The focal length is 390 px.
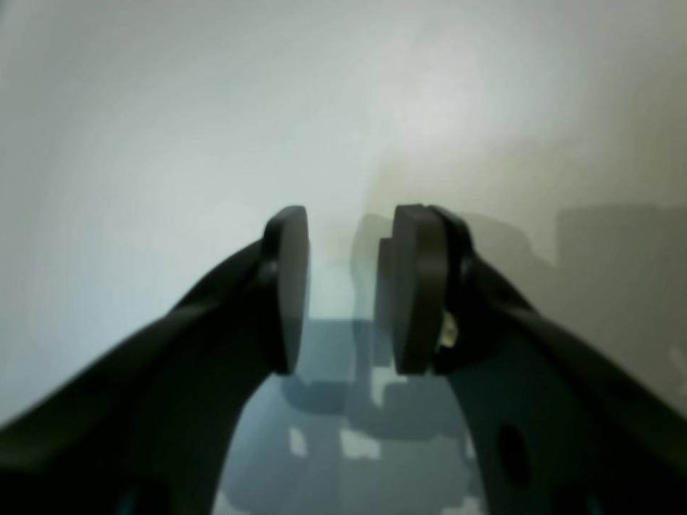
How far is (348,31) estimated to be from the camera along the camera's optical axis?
0.140m

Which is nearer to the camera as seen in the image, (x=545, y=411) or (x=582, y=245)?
(x=545, y=411)

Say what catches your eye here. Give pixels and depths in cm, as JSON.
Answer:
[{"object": "table", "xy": [116, 107], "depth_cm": 15.3}]

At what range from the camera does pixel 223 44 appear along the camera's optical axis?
5.76 inches

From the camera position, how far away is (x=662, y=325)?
12.9cm

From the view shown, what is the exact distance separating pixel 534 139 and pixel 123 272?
0.528 feet

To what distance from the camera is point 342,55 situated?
0.461 ft

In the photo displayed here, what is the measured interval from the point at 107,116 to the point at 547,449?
0.176m

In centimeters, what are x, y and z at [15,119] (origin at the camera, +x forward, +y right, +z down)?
(15.9, -12.8, -5.4)

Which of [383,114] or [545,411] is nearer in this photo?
[545,411]

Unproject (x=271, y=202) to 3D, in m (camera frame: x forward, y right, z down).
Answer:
(0.146, -0.026, -0.020)

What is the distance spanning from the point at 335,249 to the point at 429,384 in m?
0.060

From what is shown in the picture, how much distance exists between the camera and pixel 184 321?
7.4 cm

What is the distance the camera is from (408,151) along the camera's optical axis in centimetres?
13.9

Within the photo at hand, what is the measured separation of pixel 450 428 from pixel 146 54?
0.590ft

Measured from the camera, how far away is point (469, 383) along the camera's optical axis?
90mm

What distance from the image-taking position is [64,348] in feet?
0.525
